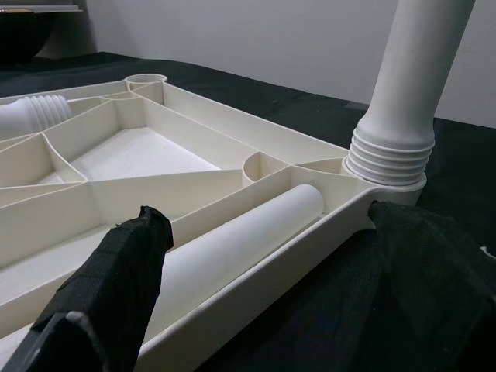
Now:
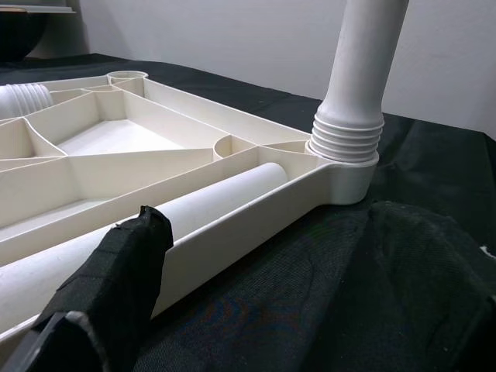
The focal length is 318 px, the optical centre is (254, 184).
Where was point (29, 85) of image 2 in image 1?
[47, 96]
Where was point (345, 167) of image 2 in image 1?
[389, 191]
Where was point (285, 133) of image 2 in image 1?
[318, 148]
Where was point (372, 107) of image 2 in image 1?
[422, 125]
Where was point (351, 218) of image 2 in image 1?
hidden
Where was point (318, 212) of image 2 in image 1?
[359, 237]
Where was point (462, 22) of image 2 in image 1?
out of view
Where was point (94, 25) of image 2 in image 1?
[101, 23]
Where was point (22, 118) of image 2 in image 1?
[41, 133]
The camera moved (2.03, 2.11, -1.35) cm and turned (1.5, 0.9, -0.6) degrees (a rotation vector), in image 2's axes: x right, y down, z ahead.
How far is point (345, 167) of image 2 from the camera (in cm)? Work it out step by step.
Match in image 1: (389, 191)
Lens distortion: small
With the camera's turn undone = (389, 191) rotated by (-1.5, -0.9, 0.6) degrees = (383, 201)
Disparity in x = 383 - 345 = 38 px
Pixels from centre = 383 - 254 = 129 px
Depth = (focal length × move right - pixels from centre × move ahead) / disparity = (318 × 2.03 - 129 × (-1.35)) / 38 = (645.54 - (-174.15)) / 38 = 819.69 / 38 = 21.6 cm
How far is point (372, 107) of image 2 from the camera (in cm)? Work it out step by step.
Match in image 1: (422, 125)
Lens distortion: small
With the camera's turn undone = (422, 125) rotated by (-1.5, -0.9, 0.6) degrees = (415, 136)
Disparity in x = 415 - 372 = 43 px
Pixels from centre = 415 - 254 = 161 px
Depth = (focal length × move right - pixels from centre × move ahead) / disparity = (318 × 2.03 - 161 × (-1.35)) / 43 = (645.54 - (-217.35)) / 43 = 862.89 / 43 = 20.1 cm
